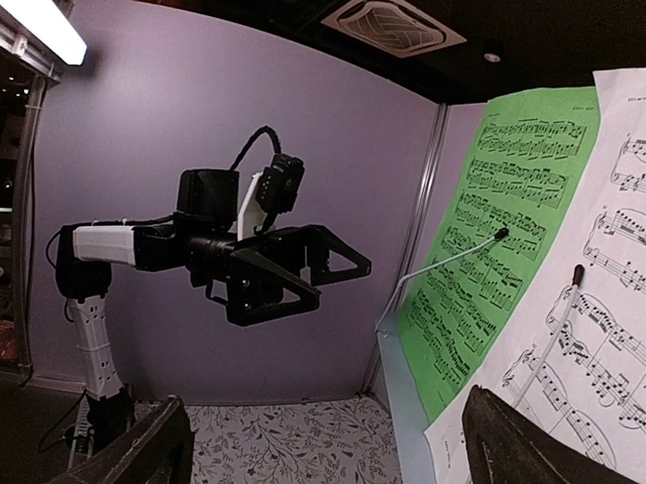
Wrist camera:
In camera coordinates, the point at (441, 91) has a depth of 339.3 cm.
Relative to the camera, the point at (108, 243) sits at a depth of 43.2 cm.
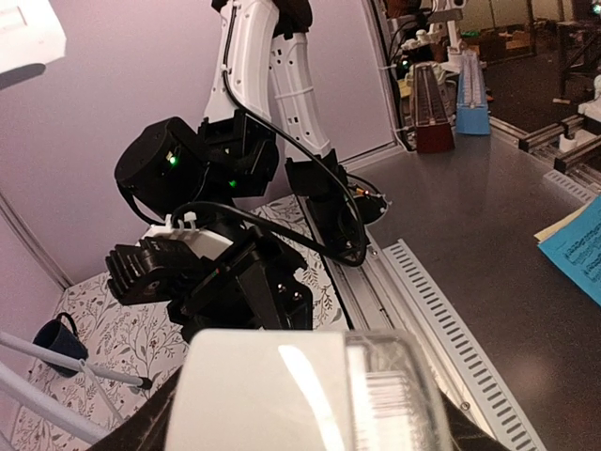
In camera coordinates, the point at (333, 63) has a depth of 64.2 cm.
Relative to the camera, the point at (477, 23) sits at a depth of 347.9 cm.
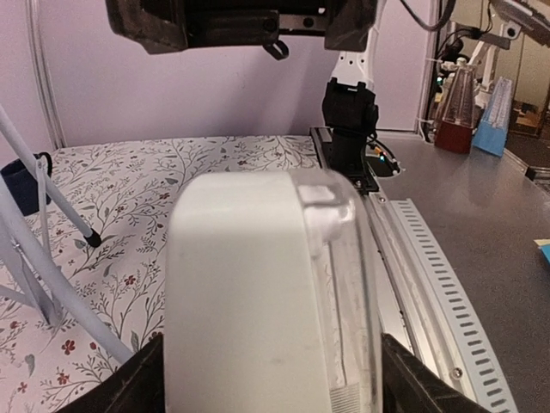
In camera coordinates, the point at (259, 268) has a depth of 7.3 cm.
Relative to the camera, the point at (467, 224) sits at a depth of 36.9 cm.
